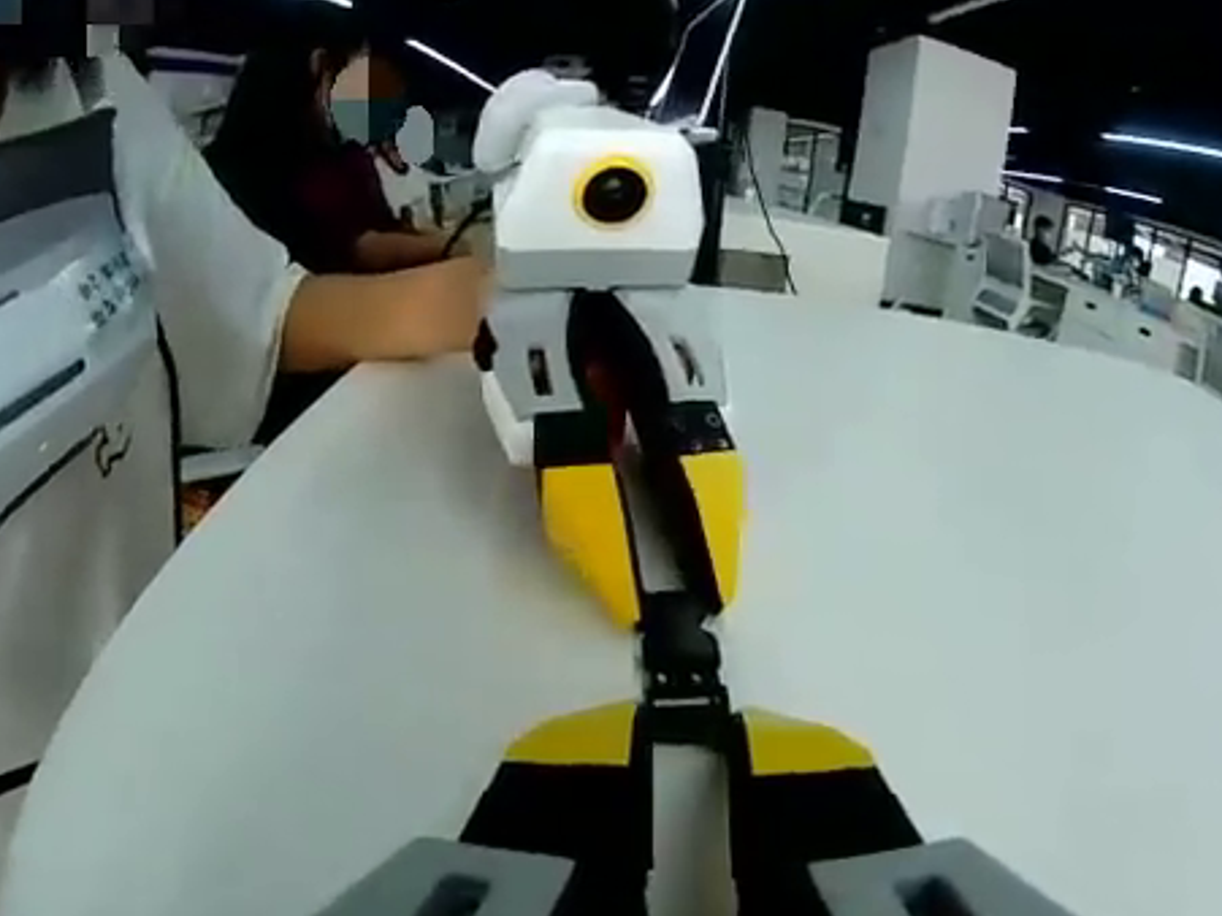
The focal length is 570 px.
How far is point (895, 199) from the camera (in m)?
4.17
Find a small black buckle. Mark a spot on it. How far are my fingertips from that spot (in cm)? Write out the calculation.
Where the fingertips would meet: at (742, 698), depth ~ 12.8 cm
Small black buckle: at (678, 649), depth ~ 14.6 cm
Forward = object depth - fingertip depth = 14.6 - 12.8 = 1.8 cm
Right of the fingertips ~ -1.5 cm
Down from the fingertips ~ -0.7 cm
Straight-line distance = sqrt(forward**2 + right**2 + down**2) = sqrt(1.8**2 + (-1.5)**2 + (-0.7)**2) = 2.4 cm
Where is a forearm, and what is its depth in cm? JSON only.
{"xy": [402, 315], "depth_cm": 31.1}
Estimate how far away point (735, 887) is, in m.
0.09
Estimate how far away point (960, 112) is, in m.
3.77
